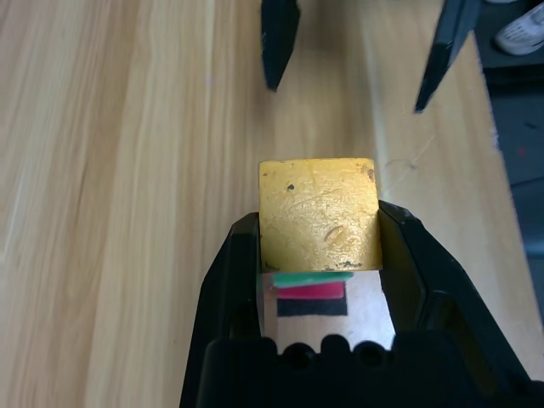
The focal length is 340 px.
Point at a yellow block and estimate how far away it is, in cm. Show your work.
Location: (319, 212)
Endpoints: (259, 217), (378, 213)
Size in the image = √((378 - 259)² + (217 - 213)²) = 119 px
Physical size ≈ 4.1 cm
Distance from the camera = focal length × physical size / size in the image = 340 × 4.1 / 119 = 11.7 cm
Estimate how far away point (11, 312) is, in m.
0.258
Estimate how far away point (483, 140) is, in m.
0.252
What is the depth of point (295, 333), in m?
0.234
